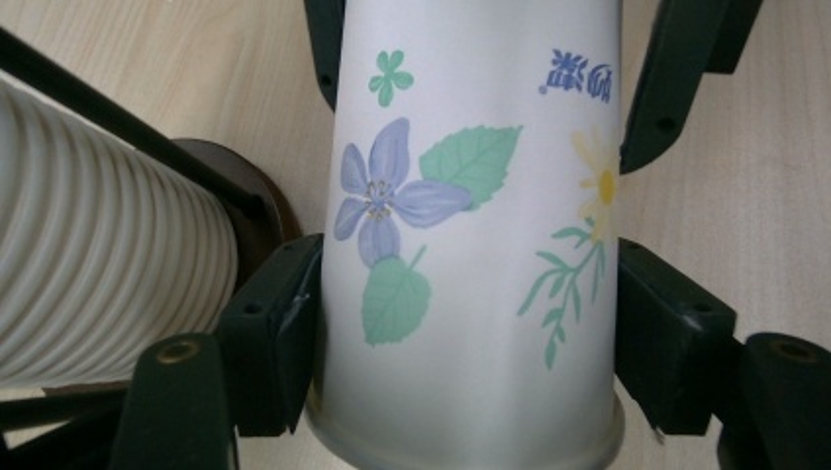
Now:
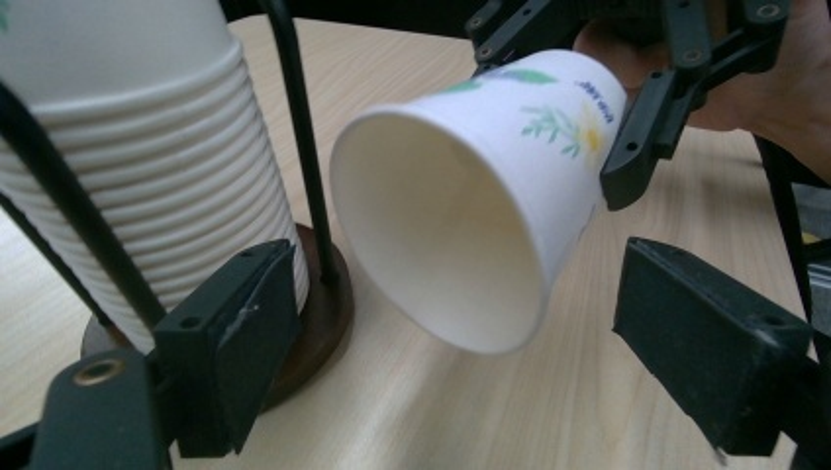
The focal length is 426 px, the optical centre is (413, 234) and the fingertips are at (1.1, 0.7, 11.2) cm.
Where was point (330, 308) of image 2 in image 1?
[266, 243]
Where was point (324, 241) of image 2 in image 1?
[215, 181]
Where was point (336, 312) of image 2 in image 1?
[273, 241]
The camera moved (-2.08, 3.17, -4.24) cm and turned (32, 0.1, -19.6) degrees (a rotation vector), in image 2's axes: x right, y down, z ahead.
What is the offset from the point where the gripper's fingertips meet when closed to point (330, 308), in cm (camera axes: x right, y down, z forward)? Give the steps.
Match in image 1: (266, 243)
Lens distortion: small
With the camera's turn undone = (266, 243) rotated by (-32, -0.1, 19.6) degrees = (204, 443)
Shift in y = 443 - 308 = 135 px
Pixels from centre = 443 - 234 = 209 px
Depth = (focal length * move down - pixels from centre * move ahead) / shift = (426 * 3.17 - 209 * (-4.24)) / 135 = (1350.42 - (-886.16)) / 135 = 2236.58 / 135 = 16.6 cm
Right of the camera = (x - centre x) * depth / focal length = (330 - 413) * 16.6 / 426 = -3.2 cm
Down from the camera = (y - centre y) * depth / focal length = (308 - 234) * 16.6 / 426 = 2.9 cm
From the fingertips = (right, down, depth) - fingertips = (-3.2, 2.9, 16.6) - (1.1, 0.7, 11.2) = (-4.3, 2.2, 5.4) cm
Would the fingertips close on that exact spot? no
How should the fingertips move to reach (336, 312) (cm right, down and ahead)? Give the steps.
Match in image 1: (273, 241)
Lens distortion: small
With the camera's turn undone = (273, 241) rotated by (-32, -0.1, 19.6) degrees = (213, 443)
Shift in y = 443 - 312 = 131 px
Pixels from centre = 443 - 234 = 209 px
Depth = (focal length * move down - pixels from centre * move ahead) / shift = (426 * 3.17 - 209 * (-4.24)) / 131 = (1350.42 - (-886.16)) / 131 = 2236.58 / 131 = 17.1 cm
Right of the camera = (x - centre x) * depth / focal length = (336 - 413) * 17.1 / 426 = -3.1 cm
Down from the camera = (y - centre y) * depth / focal length = (312 - 234) * 17.1 / 426 = 3.1 cm
From the fingertips = (right, down, depth) - fingertips = (-3.1, 3.1, 17.1) - (1.1, 0.7, 11.2) = (-4.2, 2.4, 5.9) cm
Would the fingertips close on that exact spot? no
